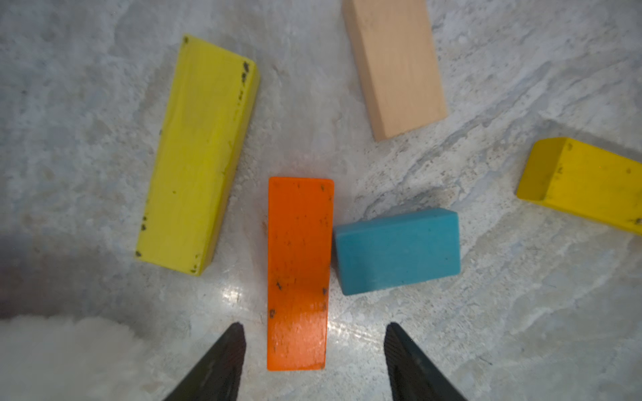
Is a rightward sweep from the image centre the one that risks meeting the yellow block at pixel (197,156)? no
Loading items starting from the right side of the image, is the yellow block at pixel (197,156) loaded before or after the bare wood block at pixel (396,65)? after
Suppose a toss meant for the teal block at pixel (398,251) hit the red-orange block at pixel (299,270) instead. Did it go wide to the right or left of the target, as seen by the camera? left
If detections are sorted by top-left-origin y in descending order, which comes first, the yellow block at pixel (197,156) or the bare wood block at pixel (396,65)? the yellow block
